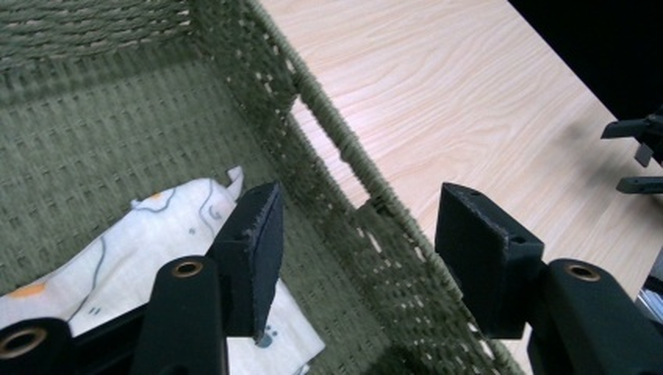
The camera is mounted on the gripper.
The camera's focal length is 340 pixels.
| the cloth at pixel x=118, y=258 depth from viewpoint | 20 centimeters |
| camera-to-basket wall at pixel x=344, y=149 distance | 19 centimeters |
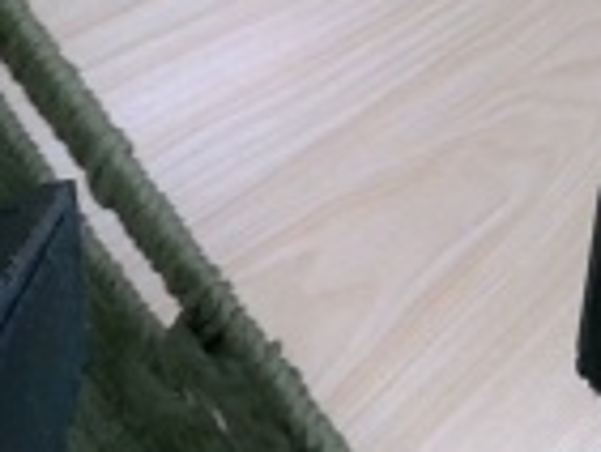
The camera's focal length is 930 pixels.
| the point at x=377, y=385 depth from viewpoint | 31 centimeters |
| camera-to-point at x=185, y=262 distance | 17 centimeters |
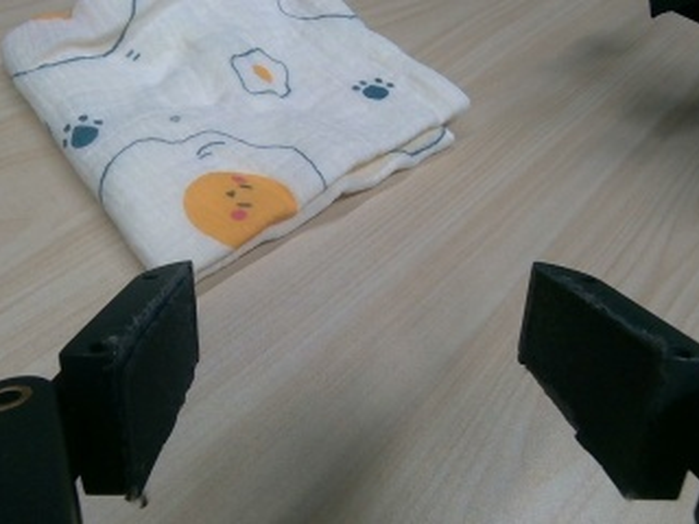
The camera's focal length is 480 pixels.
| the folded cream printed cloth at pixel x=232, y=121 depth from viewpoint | 18 centimeters |
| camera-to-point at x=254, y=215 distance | 16 centimeters |
